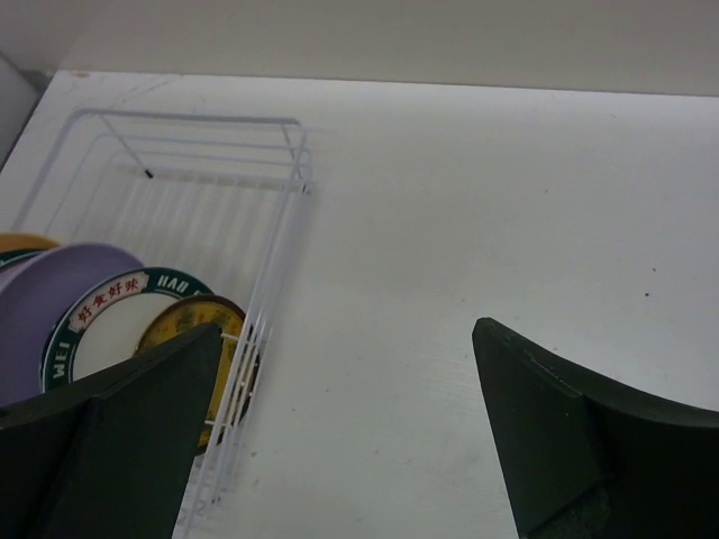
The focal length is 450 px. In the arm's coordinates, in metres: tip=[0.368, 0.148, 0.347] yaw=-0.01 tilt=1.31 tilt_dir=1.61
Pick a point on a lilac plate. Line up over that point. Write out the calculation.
Lilac plate: at (41, 286)
Going straight down, the gripper lands at: (417, 425)
Error right in the image ~ -0.294 m
Error up in the image ~ 0.098 m
Image right, in the arm's axes = (cos(yaw), sin(yaw)) = (cos(-0.01), sin(-0.01)) = (1.000, -0.010)
Image up, in the arm's axes = (-sin(yaw), cos(yaw)) = (0.010, 1.000)
Move = error right * image right + error up * image up = -0.294 * (1.000, -0.010) + 0.098 * (0.010, 1.000) = (-0.293, 0.101) m
Goal = tip + move = (0.368, 0.148) + (-0.293, 0.101) = (0.075, 0.249) m
Length of the move = sqrt((-0.293)**2 + 0.101**2) = 0.310 m
Already lined up (within 0.02 m)? 0.310 >= 0.02, so no
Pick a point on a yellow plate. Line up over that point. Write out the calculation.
Yellow plate: at (183, 314)
Going straight down, the gripper lands at: (417, 425)
Error right in the image ~ -0.197 m
Error up in the image ~ 0.088 m
Image right, in the arm's axes = (cos(yaw), sin(yaw)) = (cos(-0.01), sin(-0.01)) = (1.000, -0.010)
Image up, in the arm's axes = (-sin(yaw), cos(yaw)) = (0.010, 1.000)
Move = error right * image right + error up * image up = -0.197 * (1.000, -0.010) + 0.088 * (0.010, 1.000) = (-0.196, 0.090) m
Goal = tip + move = (0.368, 0.148) + (-0.196, 0.090) = (0.172, 0.238) m
Length of the move = sqrt((-0.196)**2 + 0.090**2) = 0.216 m
Already lined up (within 0.02 m)? 0.216 >= 0.02, so no
